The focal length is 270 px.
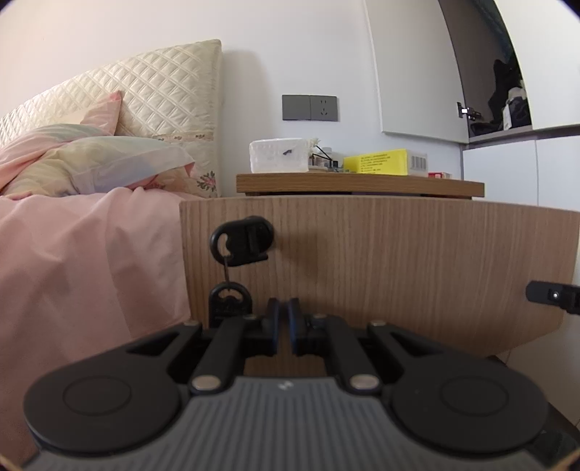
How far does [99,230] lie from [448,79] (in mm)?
1092

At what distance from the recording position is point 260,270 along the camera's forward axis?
0.162 meters

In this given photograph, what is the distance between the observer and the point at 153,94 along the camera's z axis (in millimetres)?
614

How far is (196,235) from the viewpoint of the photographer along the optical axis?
156 millimetres

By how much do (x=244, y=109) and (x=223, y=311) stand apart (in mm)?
777

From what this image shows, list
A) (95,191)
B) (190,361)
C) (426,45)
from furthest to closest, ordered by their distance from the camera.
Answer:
1. (426,45)
2. (95,191)
3. (190,361)

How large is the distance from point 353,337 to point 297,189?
11.52 inches

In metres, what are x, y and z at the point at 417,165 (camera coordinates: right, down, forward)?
(0.195, -0.114, 0.361)

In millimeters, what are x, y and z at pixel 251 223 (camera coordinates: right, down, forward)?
(-19, -9, 140)

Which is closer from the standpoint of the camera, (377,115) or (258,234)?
(258,234)

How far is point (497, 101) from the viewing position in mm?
693

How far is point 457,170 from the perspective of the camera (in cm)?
81.3

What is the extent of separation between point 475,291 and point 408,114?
0.793 m

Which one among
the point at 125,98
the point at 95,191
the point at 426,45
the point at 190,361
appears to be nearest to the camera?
the point at 190,361

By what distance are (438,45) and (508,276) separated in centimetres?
101.3

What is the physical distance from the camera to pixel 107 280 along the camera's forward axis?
0.577 feet

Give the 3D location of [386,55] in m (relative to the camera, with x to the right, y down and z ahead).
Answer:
(0.342, -0.636, 0.717)

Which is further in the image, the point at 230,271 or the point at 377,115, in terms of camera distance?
the point at 377,115

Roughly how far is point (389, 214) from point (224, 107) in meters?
0.772

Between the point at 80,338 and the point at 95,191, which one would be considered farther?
the point at 95,191

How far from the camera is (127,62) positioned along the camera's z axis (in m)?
0.604

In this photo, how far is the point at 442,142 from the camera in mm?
795

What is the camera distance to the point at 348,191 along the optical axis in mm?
372
